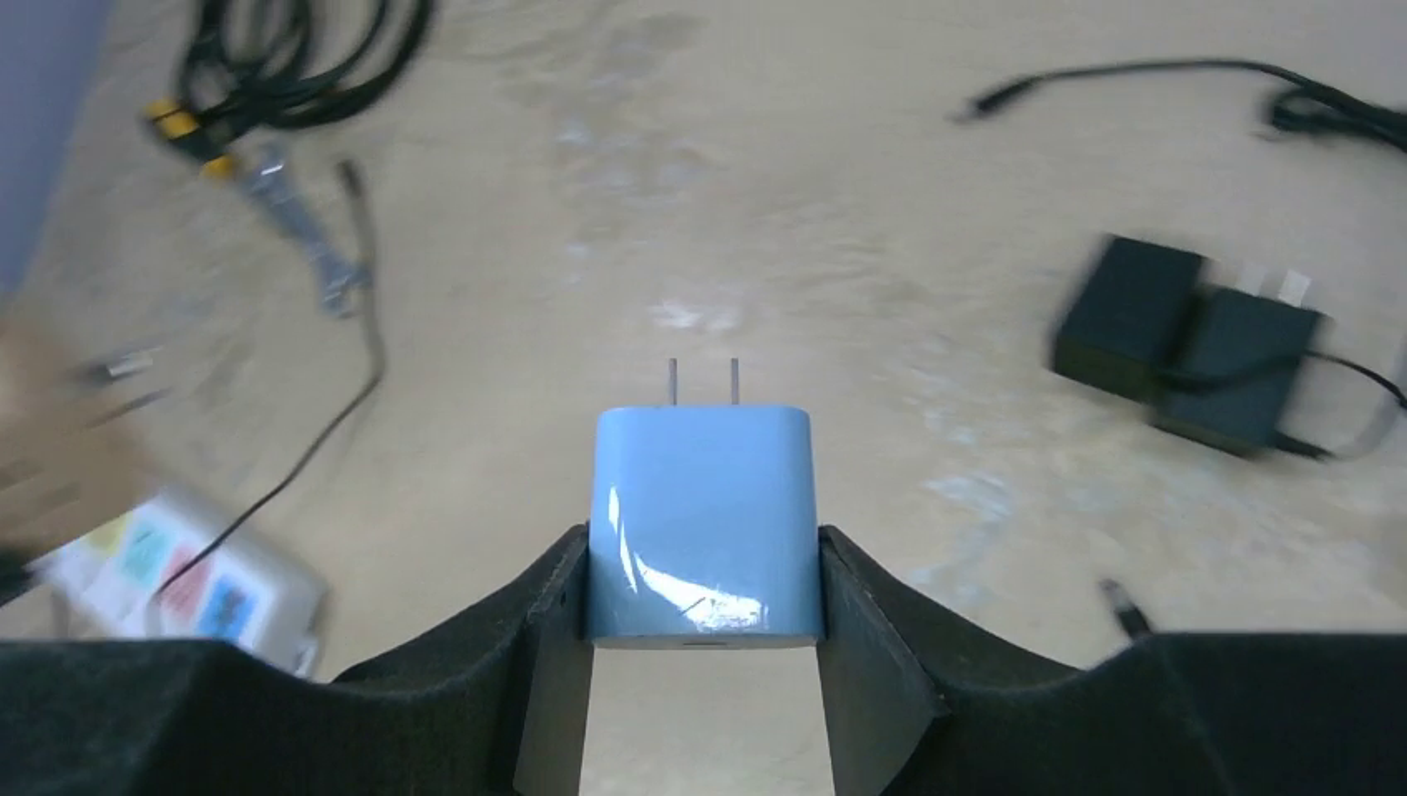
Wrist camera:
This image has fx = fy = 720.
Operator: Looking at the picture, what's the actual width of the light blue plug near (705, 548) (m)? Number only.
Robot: 0.040
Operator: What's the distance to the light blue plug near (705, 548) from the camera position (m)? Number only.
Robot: 0.124
